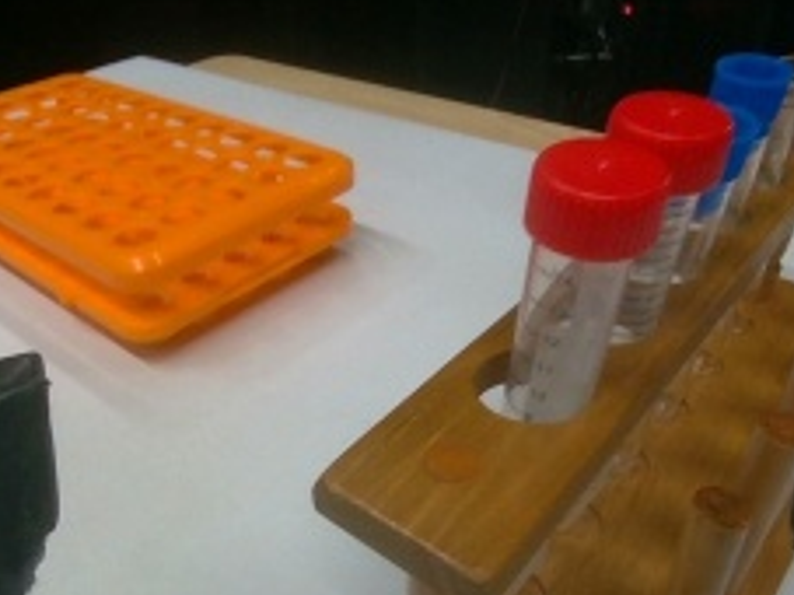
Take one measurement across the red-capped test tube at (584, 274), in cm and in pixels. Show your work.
Actual size ≈ 4.8 cm
Edges: (561, 418), (607, 142)
Size in pixels = √((607 - 561)² + (418 - 142)²) = 280 px
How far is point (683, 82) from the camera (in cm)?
182.5
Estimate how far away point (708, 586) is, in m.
0.138
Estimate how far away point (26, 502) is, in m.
0.078
